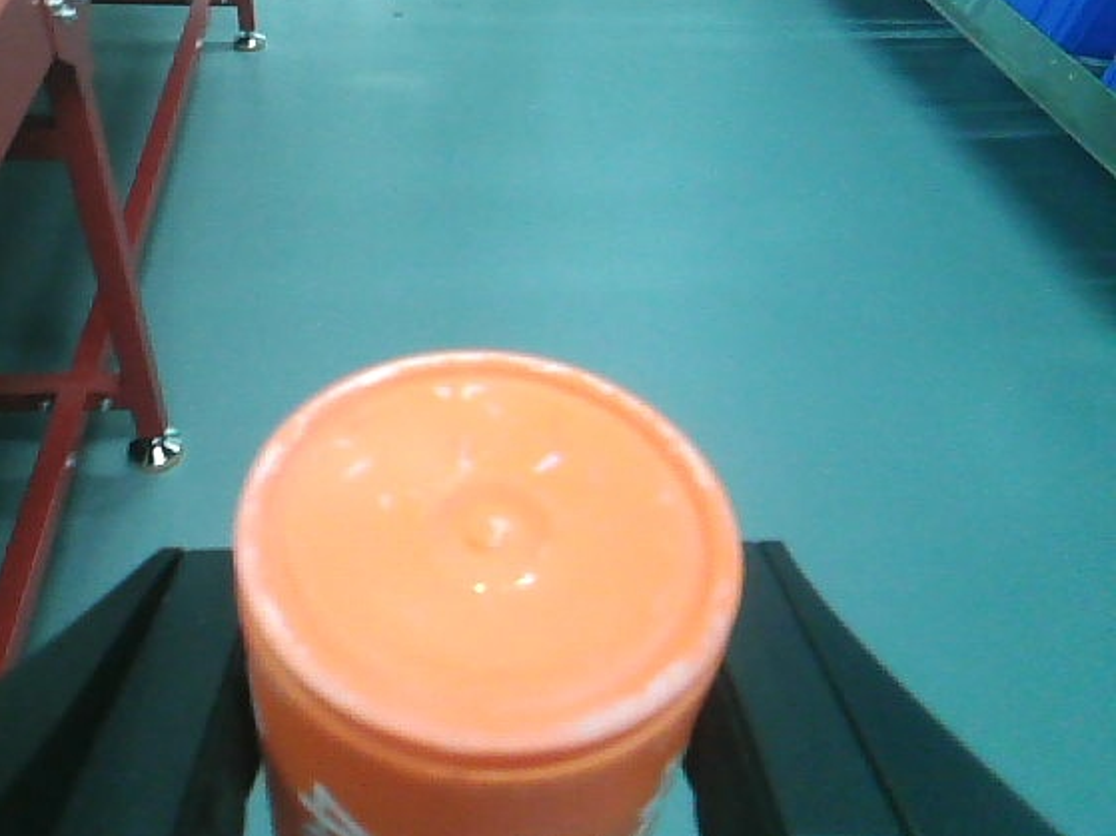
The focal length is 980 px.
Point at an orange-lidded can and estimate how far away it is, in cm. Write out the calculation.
Position in the image: (490, 529)
Endpoints: (236, 600), (741, 600)
Span in the image = 741 - 236 = 505 px
Physical span ≈ 4.8 cm
Distance = focal length · physical span / span in the image = 980 · 4.8 / 505 = 9.3 cm
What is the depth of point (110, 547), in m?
1.344
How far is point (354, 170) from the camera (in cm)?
201.3
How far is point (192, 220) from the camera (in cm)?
187.0
